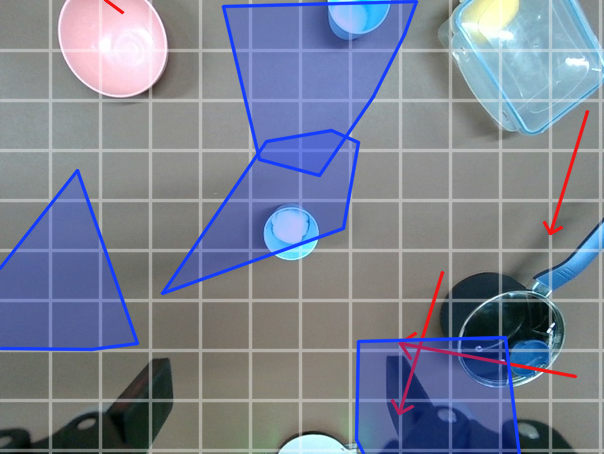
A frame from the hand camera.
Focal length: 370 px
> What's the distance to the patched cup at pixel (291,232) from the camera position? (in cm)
57.5 cm
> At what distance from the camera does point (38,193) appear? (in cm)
55.7 cm
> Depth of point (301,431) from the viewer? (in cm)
70.3 cm
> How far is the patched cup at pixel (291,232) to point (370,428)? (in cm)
43.3 cm
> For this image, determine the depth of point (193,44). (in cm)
51.3 cm
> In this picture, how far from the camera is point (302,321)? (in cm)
63.8 cm
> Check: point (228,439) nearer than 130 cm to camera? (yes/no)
yes
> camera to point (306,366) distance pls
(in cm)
66.3 cm
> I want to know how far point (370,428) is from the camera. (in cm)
70.8 cm
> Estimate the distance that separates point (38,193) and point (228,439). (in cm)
55.0 cm
